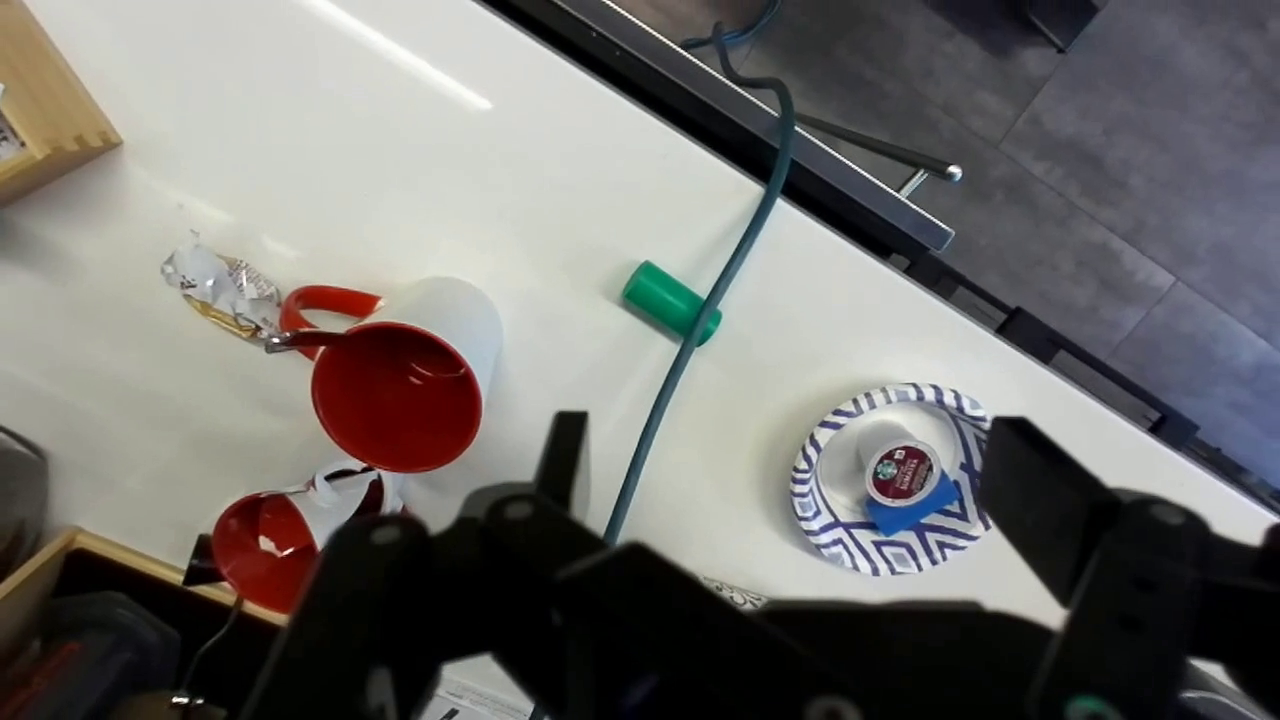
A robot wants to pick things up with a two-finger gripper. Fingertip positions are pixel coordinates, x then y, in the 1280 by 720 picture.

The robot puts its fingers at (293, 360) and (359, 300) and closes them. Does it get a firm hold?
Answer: No

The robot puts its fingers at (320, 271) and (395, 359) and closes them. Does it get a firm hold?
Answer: Yes

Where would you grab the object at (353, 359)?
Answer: [[388, 298], [492, 424]]

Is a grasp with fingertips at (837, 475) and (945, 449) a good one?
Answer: Yes

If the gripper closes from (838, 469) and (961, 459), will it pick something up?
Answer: Yes

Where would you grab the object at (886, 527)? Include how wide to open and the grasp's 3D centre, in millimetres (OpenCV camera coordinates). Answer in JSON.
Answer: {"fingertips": [[842, 471], [963, 465]], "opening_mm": 87, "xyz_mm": [183, 75, 524]}

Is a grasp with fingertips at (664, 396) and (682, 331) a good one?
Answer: No

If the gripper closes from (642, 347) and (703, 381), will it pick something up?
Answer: Yes

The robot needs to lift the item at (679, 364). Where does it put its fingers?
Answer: [[663, 333], [703, 353]]

